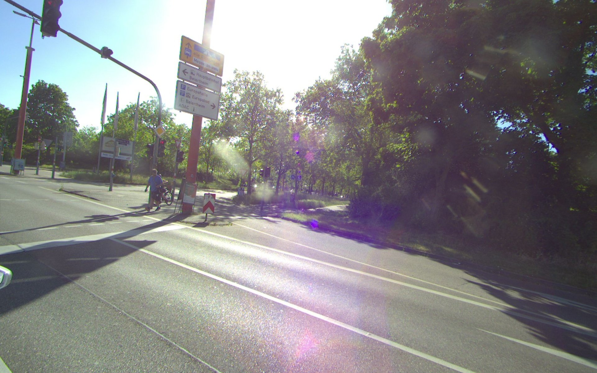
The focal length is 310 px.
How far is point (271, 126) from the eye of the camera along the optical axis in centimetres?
3323

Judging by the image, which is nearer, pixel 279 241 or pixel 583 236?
pixel 279 241

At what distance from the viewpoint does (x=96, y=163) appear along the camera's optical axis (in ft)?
203

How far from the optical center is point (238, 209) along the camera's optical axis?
2028cm

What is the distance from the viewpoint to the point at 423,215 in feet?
46.5

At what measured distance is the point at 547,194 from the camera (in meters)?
13.9

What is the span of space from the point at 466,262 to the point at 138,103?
121 ft

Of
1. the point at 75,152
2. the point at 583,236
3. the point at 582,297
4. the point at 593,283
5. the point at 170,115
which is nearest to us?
the point at 582,297

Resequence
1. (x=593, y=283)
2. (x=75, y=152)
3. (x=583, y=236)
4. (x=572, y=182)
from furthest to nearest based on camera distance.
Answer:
(x=75, y=152) > (x=572, y=182) > (x=583, y=236) > (x=593, y=283)

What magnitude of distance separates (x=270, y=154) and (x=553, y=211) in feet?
85.5

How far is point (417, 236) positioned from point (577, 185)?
703 cm

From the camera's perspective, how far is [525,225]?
11.3 m

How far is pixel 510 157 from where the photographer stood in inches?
584

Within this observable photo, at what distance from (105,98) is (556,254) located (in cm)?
3929

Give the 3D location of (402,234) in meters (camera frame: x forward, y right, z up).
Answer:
(13.86, 4.65, -1.71)

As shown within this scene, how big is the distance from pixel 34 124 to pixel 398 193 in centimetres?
6093

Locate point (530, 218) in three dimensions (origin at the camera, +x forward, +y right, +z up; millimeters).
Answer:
(11807, 8863, -855)

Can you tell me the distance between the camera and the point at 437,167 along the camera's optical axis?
1271 cm

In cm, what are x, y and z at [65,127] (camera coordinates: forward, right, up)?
(5297, -4039, 1112)

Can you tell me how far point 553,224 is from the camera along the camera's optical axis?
10913 millimetres

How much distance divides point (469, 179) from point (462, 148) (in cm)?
612

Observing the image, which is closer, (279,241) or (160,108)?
(279,241)

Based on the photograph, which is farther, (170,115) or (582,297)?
(170,115)
